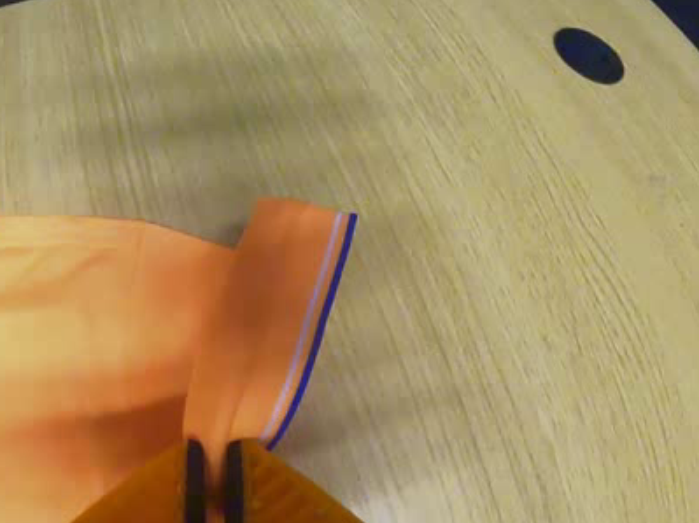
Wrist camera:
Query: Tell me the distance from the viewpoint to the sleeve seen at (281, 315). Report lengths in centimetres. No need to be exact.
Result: 19 centimetres.
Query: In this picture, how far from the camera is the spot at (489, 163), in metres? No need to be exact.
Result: 0.29 metres.
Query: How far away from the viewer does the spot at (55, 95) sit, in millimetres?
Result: 264 millimetres.
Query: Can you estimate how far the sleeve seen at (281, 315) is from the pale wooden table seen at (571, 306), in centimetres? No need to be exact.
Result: 15 centimetres.
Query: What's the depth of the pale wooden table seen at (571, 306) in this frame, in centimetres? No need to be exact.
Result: 26 centimetres.
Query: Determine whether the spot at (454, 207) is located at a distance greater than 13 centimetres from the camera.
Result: Yes.
